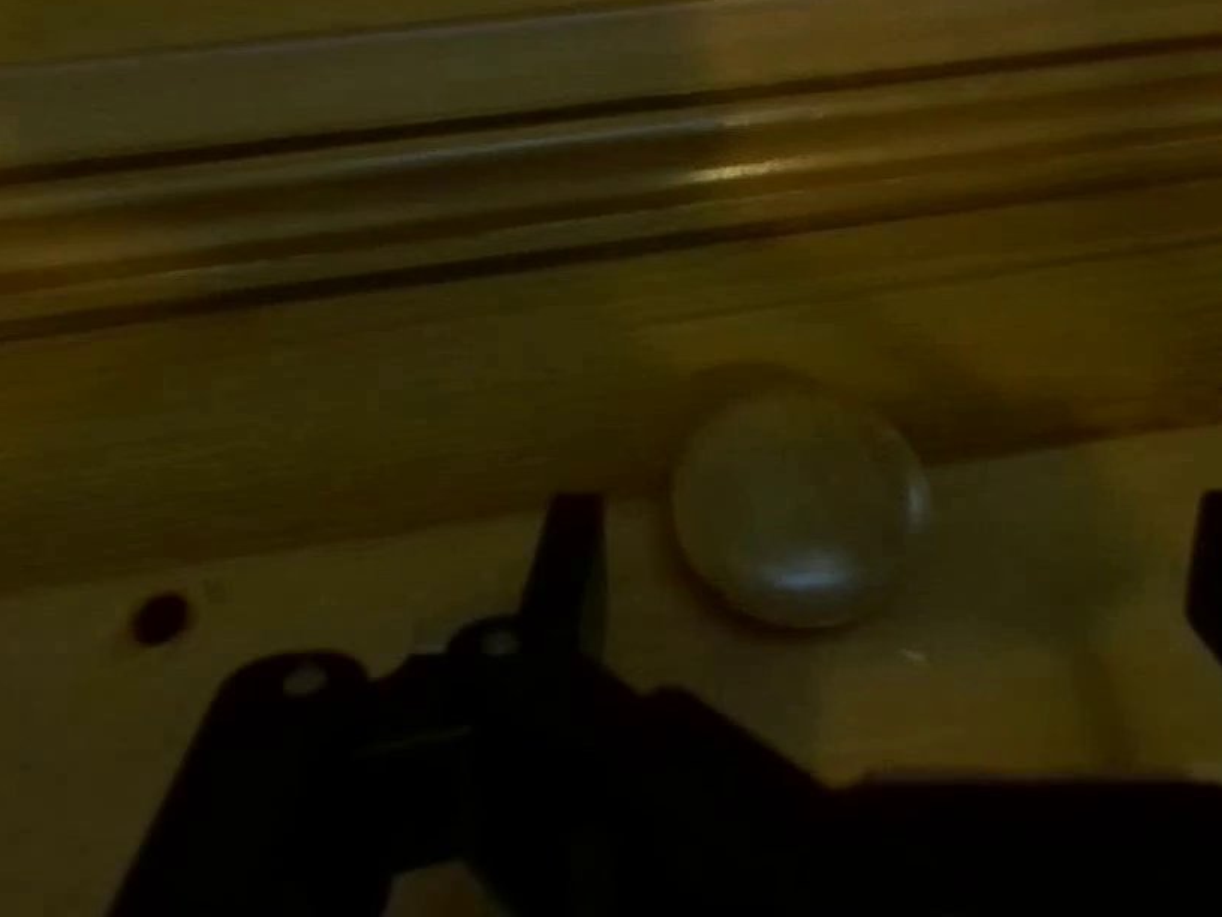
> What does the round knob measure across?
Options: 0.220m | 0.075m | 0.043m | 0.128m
0.043m
